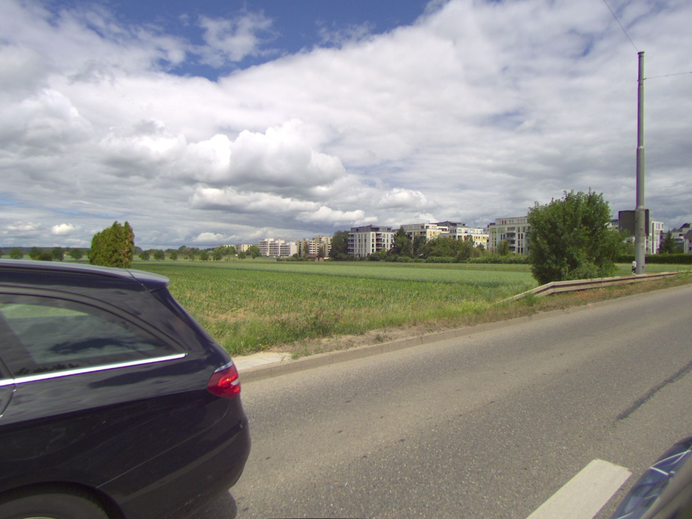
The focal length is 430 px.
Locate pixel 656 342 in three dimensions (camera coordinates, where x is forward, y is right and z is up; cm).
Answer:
(774, 529, -136)

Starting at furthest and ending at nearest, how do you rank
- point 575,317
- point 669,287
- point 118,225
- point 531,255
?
1. point 118,225
2. point 669,287
3. point 531,255
4. point 575,317

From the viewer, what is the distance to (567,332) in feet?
27.8

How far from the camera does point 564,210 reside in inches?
585

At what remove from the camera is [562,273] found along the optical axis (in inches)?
596

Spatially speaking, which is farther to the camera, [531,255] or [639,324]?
[531,255]

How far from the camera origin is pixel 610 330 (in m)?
8.82

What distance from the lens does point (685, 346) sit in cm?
743

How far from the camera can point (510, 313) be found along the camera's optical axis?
9.54 m

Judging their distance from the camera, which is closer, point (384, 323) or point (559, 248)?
point (384, 323)

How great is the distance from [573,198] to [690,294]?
20.1 ft

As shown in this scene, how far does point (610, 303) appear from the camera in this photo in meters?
13.5

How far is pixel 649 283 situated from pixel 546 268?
615 centimetres

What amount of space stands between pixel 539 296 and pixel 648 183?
13.4 meters

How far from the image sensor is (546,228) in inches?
606

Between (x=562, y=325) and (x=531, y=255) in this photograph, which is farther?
(x=531, y=255)

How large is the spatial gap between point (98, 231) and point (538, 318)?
953 inches

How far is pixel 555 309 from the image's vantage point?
1093 cm

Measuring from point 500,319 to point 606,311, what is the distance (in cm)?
458

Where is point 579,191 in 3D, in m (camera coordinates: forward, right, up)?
(15.08, 7.85, 2.21)

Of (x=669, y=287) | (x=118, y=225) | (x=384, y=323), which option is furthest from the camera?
(x=118, y=225)

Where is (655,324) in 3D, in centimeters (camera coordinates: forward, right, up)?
(956, 652, -132)

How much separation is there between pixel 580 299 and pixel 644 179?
1241 centimetres
